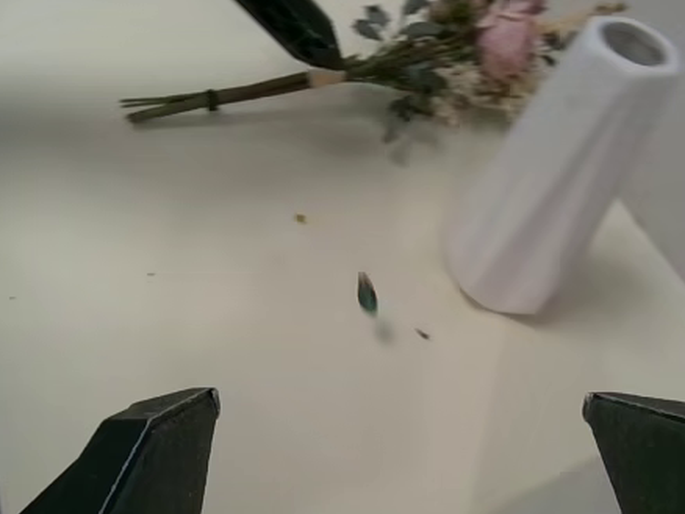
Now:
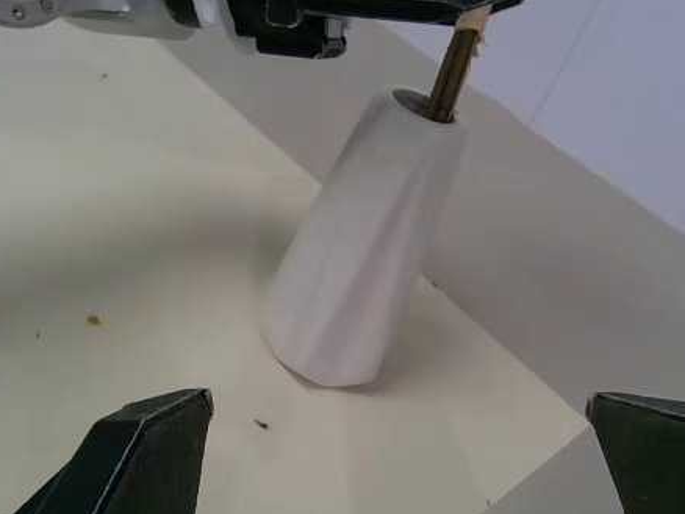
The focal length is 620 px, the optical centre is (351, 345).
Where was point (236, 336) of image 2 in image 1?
[418, 250]
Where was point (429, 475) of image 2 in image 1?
[572, 411]
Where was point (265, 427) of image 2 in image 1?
[426, 339]
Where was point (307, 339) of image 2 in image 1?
[478, 264]
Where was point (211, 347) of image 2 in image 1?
[393, 257]
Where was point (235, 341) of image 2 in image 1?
[416, 254]
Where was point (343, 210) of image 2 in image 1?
[529, 146]
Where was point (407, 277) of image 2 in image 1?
[584, 219]
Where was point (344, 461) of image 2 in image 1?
[492, 382]
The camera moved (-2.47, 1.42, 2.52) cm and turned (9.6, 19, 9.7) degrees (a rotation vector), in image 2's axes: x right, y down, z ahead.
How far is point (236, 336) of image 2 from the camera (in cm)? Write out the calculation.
Match in image 1: (418, 250)
Lens distortion: small
Without the rotation = (418, 250) rotated by (-9.6, -19, -9.7) degrees = (202, 362)
Parallax in x = 202 - 236 = -34 px
Pixels from centre = 202 - 351 = -149 px
Depth = (focal length × move right - pixels from centre × move ahead) / parallax = (620 × (-2.47) - (-149) × 2.52) / (-34) = (-1531.4 - (-375.48)) / (-34) = -1155.92 / (-34) = 34.0 cm
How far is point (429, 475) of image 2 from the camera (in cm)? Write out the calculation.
Match in image 1: (572, 411)
Lens distortion: small
Without the rotation = (572, 411) rotated by (-9.6, -19, -9.7) degrees = (377, 492)
Parallax in x = 377 - 429 = -52 px
Pixels from centre = 377 - 351 = 26 px
Depth = (focal length × move right - pixels from centre × move ahead) / parallax = (620 × (-2.47) - 26 × 2.52) / (-52) = (-1531.4 - 65.52) / (-52) = -1596.92 / (-52) = 30.7 cm
